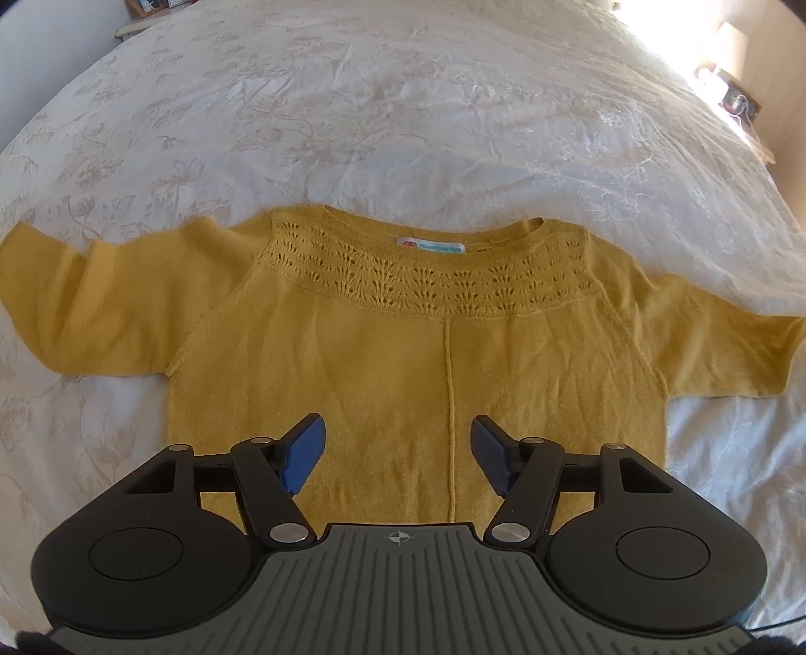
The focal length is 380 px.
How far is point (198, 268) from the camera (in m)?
0.296
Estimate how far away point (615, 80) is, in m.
0.614
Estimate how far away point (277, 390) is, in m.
0.260
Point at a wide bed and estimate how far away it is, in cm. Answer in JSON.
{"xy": [403, 126], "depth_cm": 40.7}
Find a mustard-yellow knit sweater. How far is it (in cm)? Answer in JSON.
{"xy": [403, 353], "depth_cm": 28.1}
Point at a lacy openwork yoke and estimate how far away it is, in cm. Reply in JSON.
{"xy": [428, 282], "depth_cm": 30.9}
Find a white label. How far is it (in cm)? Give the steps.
Location: (429, 246)
Endpoints: (396, 242), (466, 249)
Size in pixels = √((466 − 396)² + (249 − 242)²) = 70 px
Real size ≈ 6.4 cm
Distance from the camera = focal length × real size ÷ size in pixels = 380 × 6.4 ÷ 70 = 34.7 cm
